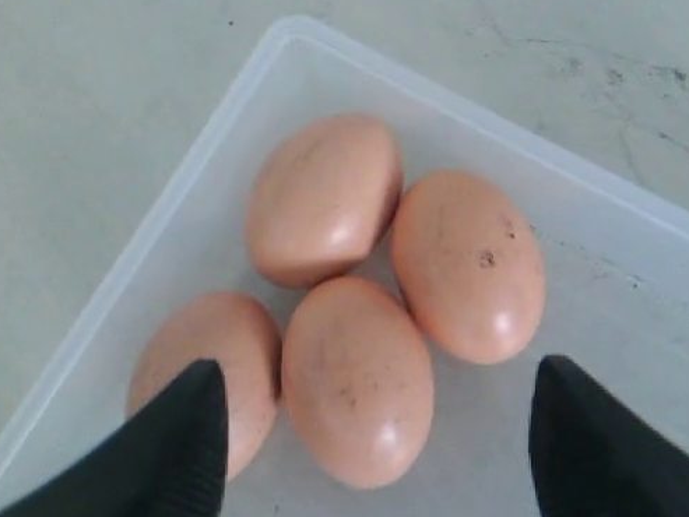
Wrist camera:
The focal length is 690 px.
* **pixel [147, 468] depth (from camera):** 8.7cm
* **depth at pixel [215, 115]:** 25.0cm
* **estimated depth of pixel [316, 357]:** 18.3cm
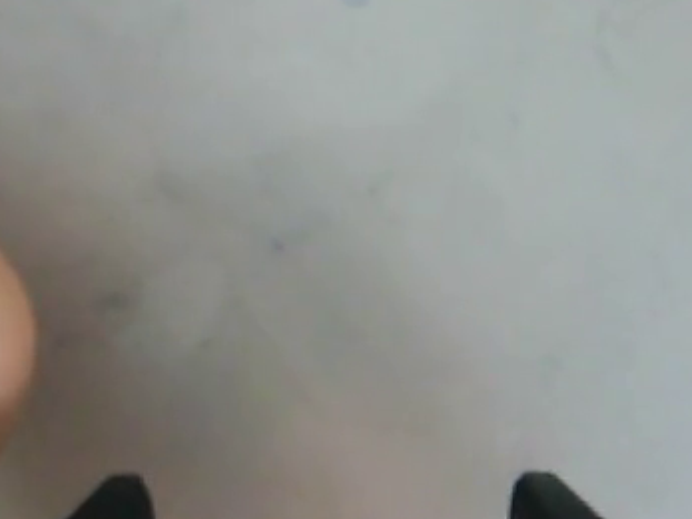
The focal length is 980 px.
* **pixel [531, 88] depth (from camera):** 11.0cm
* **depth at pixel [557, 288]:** 11.8cm
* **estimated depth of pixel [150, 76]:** 11.8cm
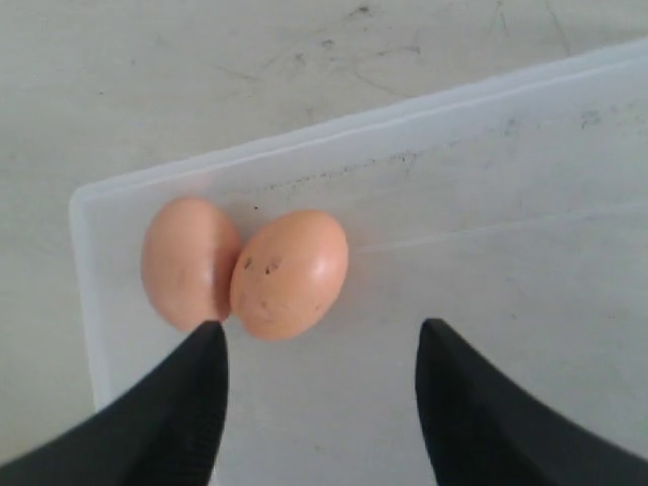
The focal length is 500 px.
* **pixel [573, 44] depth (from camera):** 19.3cm
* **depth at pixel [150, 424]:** 7.6cm
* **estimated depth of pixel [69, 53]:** 28.3cm
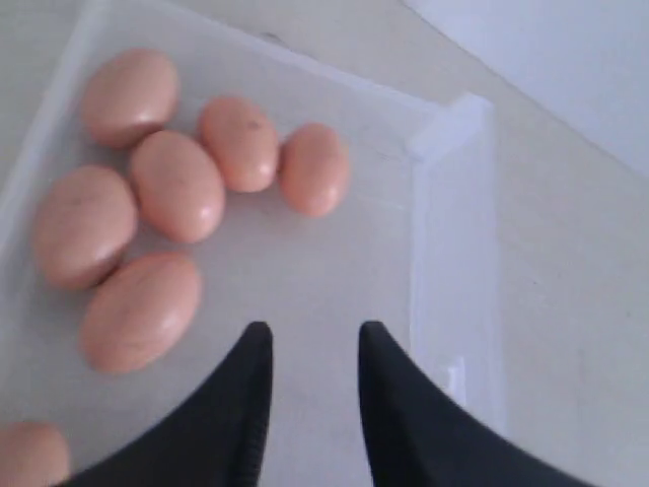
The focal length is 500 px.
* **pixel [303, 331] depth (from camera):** 29.1cm
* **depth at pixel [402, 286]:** 32.9cm
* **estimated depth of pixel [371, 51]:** 39.7cm
